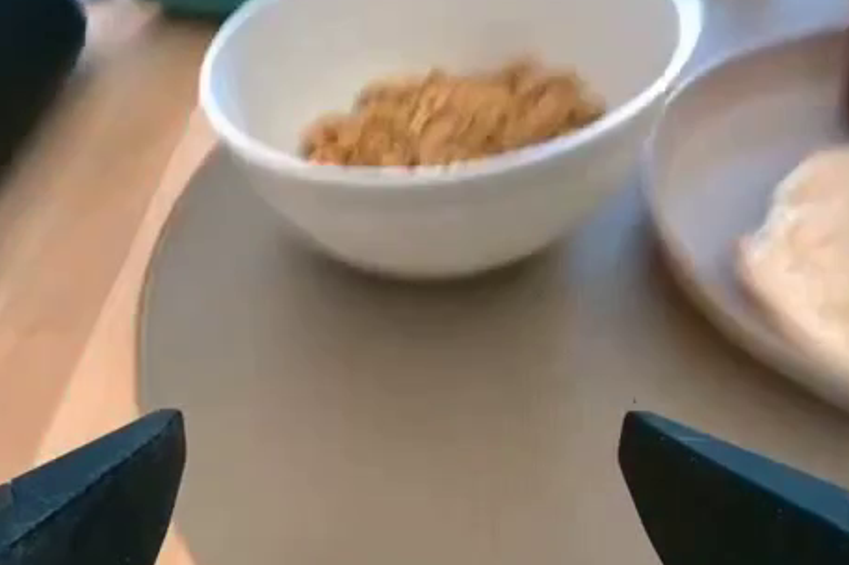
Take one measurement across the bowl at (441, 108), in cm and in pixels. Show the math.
Real size ≈ 12.1 cm
Opposite edges: (218, 132), (649, 132)
Size in the image = 649 - 218 = 431 px
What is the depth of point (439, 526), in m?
0.170
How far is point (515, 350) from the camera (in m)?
0.200
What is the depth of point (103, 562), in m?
0.079
